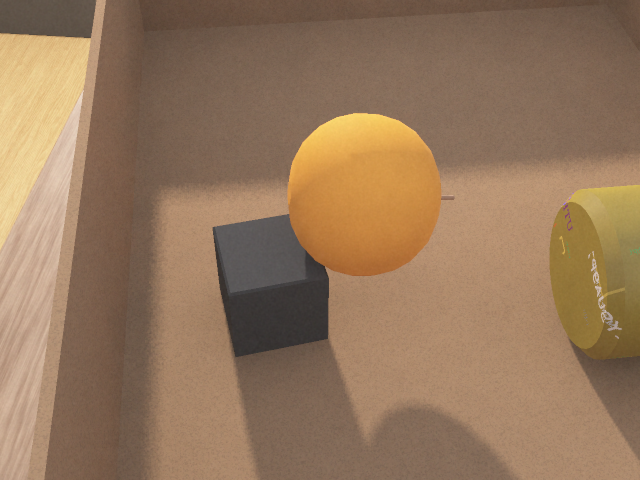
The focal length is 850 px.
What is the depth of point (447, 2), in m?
0.701
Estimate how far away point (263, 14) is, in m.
0.689
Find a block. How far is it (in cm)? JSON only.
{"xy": [270, 286], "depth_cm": 42.1}
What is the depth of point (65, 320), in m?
0.321
